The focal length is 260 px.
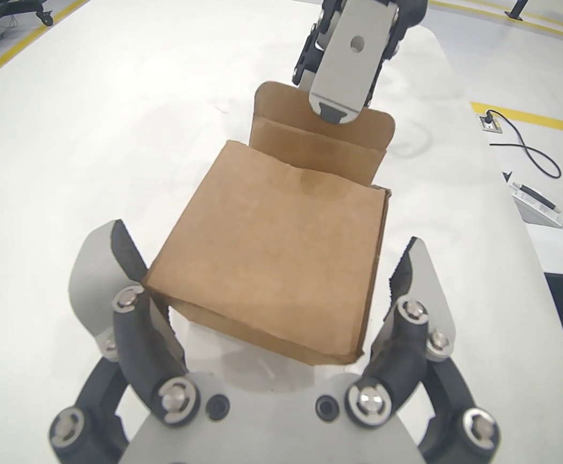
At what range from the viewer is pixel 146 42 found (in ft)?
1.070

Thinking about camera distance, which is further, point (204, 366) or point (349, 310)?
point (204, 366)

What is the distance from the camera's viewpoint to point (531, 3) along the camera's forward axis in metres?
2.145

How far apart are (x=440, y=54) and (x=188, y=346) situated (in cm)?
52.3

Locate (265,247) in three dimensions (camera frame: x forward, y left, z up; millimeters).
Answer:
(108, 7, -7)

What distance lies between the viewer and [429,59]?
376mm

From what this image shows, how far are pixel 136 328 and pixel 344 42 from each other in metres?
0.121

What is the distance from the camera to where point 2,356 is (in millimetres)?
138

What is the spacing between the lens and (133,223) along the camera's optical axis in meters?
0.192

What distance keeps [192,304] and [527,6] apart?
3871 mm

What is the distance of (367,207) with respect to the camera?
4.99 inches

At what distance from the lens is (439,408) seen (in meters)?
0.072

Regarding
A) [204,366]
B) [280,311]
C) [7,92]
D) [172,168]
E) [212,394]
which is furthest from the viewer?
[7,92]

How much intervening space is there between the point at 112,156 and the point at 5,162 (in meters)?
0.098

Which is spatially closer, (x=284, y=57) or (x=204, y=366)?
(x=204, y=366)

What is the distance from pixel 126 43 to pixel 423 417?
1.628 feet

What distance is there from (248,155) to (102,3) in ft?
1.651

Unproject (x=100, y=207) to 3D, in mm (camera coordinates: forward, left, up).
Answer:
(196, 143, 19)

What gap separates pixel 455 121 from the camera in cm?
30.0

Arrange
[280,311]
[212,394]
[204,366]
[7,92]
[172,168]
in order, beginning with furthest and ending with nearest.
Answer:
[7,92] > [172,168] > [204,366] > [280,311] > [212,394]

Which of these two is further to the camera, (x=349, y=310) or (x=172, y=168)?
(x=172, y=168)

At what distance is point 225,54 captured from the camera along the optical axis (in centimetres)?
32.4

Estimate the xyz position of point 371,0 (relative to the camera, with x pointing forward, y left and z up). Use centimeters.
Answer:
(9.3, -3.5, 8.9)
